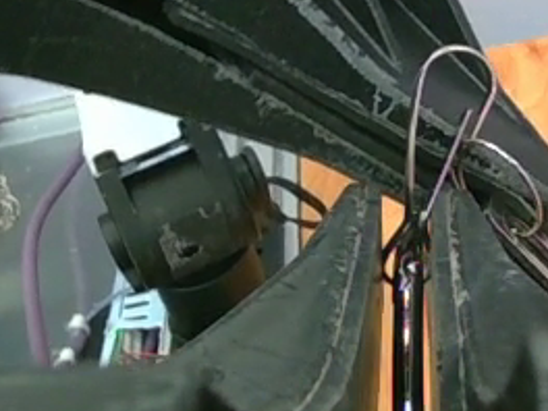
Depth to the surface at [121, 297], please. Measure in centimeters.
62.9cm
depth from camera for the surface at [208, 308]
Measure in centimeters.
52.1cm
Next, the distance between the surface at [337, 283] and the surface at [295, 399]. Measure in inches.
1.4in
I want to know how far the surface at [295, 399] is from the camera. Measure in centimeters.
6.7cm
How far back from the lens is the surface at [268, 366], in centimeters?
7.8cm
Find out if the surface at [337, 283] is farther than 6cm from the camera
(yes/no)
yes
